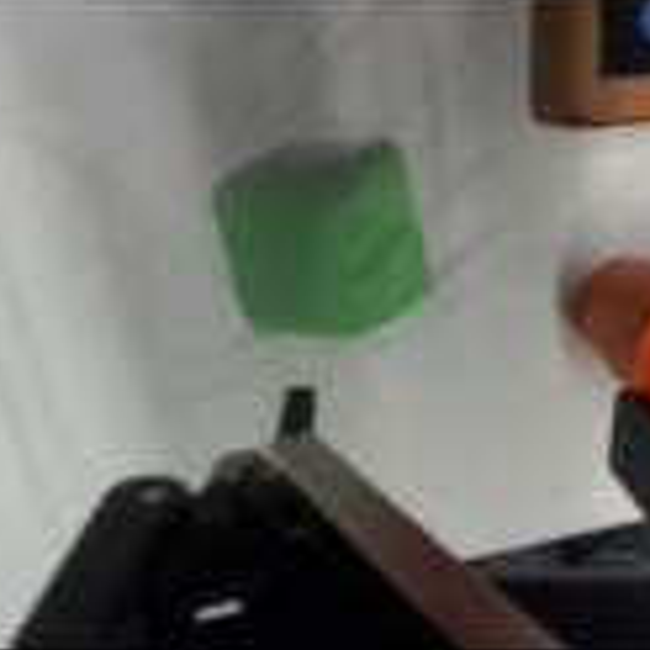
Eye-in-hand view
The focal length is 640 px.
From this vantage point, how far off is the surface at (60, 150)?
A) 59.0 centimetres
B) 30.8 centimetres
Answer: B)
What's the depth of the surface at (467, 92) in this frame?
A) 11.4 centimetres
B) 31.7 centimetres
C) 19.0 centimetres
D) 53.0 centimetres
Answer: B)
how about the surface at (509, 118), is it farther than 20 centimetres from the camera
A) Yes
B) No
Answer: A)
Distance, the surface at (377, 293) to the surface at (60, 150)?
A) 16.6 centimetres
B) 61.1 centimetres
C) 31.9 centimetres
Answer: A)
whats closer to the camera the surface at (34, 515) or the surface at (377, 293)
A) the surface at (377, 293)
B) the surface at (34, 515)
Answer: A)
Would you say the surface at (425, 309) lies more than 50 centimetres from where the camera is?
A) Yes
B) No
Answer: B)
Can you tell how far the surface at (531, 134) is from the camera?
A) 17.1 centimetres
B) 32.7 centimetres
Answer: B)
